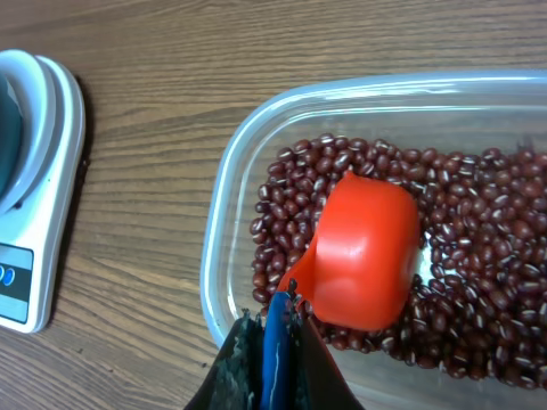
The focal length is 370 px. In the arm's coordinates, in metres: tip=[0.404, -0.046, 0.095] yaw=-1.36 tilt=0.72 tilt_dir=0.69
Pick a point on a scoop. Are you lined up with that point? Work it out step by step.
Scoop: at (351, 272)
Going straight down, the gripper lands at: (334, 320)
Gap right in the image ~ 0.008 m
Gap up in the image ~ 0.018 m
Image right, in the arm's axes = (cos(yaw), sin(yaw)) = (cos(-1.36), sin(-1.36)) = (0.209, -0.978)
Image up, in the arm's axes = (-sin(yaw), cos(yaw)) = (0.978, 0.209)
Move = gap right * image right + gap up * image up = 0.008 * (0.209, -0.978) + 0.018 * (0.978, 0.209) = (0.019, -0.004) m
Target = tip + move = (0.404, -0.046) + (0.019, -0.004) = (0.423, -0.050) m
Distance to move = sqrt(0.019**2 + (-0.004)**2) = 0.019 m
Lined up (within 0.02 m)? 0.019 < 0.02, so yes
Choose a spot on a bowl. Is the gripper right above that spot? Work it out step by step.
Bowl: at (460, 113)
Going straight down, the gripper lands at: (334, 320)
Gap right in the image ~ 0.048 m
Gap up in the image ~ 0.073 m
Image right, in the arm's axes = (cos(yaw), sin(yaw)) = (cos(-1.36), sin(-1.36)) = (0.209, -0.978)
Image up, in the arm's axes = (-sin(yaw), cos(yaw)) = (0.978, 0.209)
Move = gap right * image right + gap up * image up = 0.048 * (0.209, -0.978) + 0.073 * (0.978, 0.209) = (0.081, -0.032) m
Target = tip + move = (0.404, -0.046) + (0.081, -0.032) = (0.485, -0.078) m
Distance to move = sqrt(0.081**2 + (-0.032)**2) = 0.087 m
Lined up (within 0.02 m)? 0.087 >= 0.02, so no
